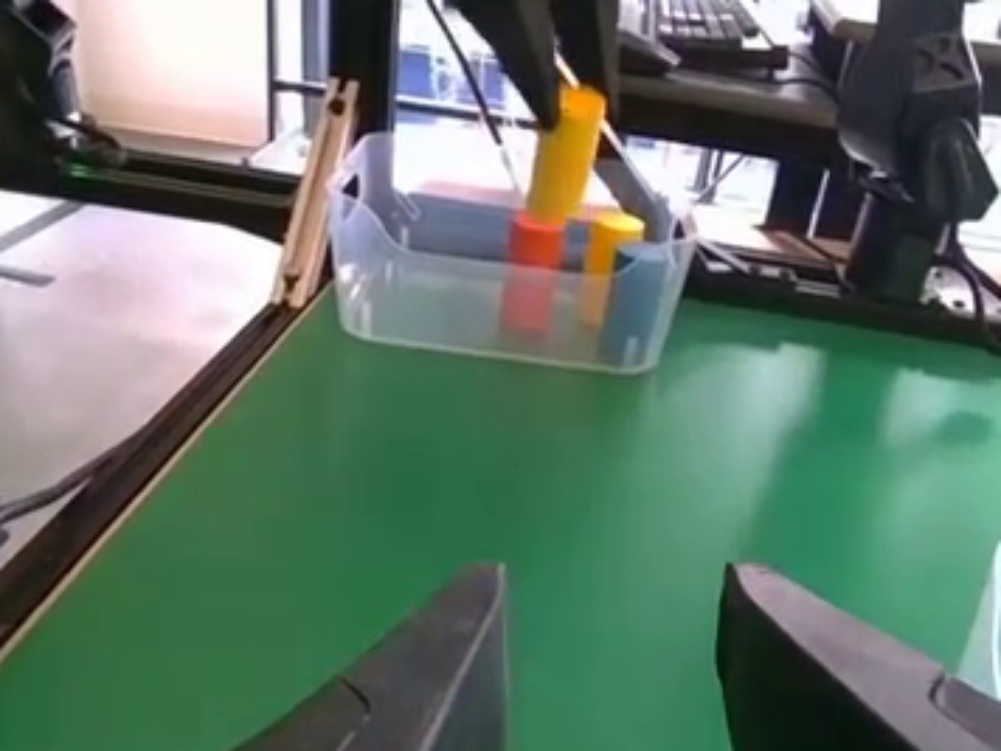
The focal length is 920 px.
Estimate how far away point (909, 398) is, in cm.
52.6
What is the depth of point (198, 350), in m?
2.176
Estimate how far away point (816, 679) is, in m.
0.076
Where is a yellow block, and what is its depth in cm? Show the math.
Pixel: (572, 142)
Endpoints: (544, 219), (588, 89)
Apparent size = √((588 - 544)² + (219 - 89)²) = 137 px
Real size ≈ 6.9 cm
Distance from the camera = focal length · real size / apparent size = 920 · 6.9 / 137 = 46.3 cm
